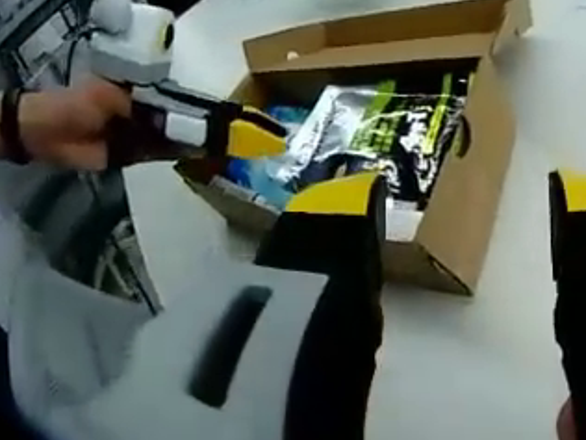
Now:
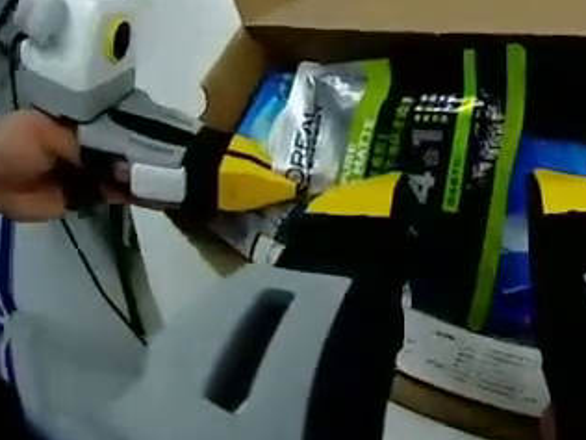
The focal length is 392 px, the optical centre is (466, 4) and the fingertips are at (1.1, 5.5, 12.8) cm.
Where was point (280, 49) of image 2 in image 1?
[276, 91]
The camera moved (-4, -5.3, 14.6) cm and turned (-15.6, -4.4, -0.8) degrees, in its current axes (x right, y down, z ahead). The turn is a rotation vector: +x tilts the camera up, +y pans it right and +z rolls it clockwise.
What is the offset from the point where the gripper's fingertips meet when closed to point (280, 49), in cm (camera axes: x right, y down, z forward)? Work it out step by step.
Same point in image 1: (276, 91)
Lens distortion: too large to triangulate
Depth by eye: about 27.4 cm
Right of the camera: about -14.1 cm
Down from the camera: about 3.4 cm
Offset = (right, down, depth) - fingertips = (-14.1, 3.4, 27.4) - (1.1, 5.5, 12.8) = (-15.2, -2.1, 14.6) cm
Would the fingertips close on that exact spot? no
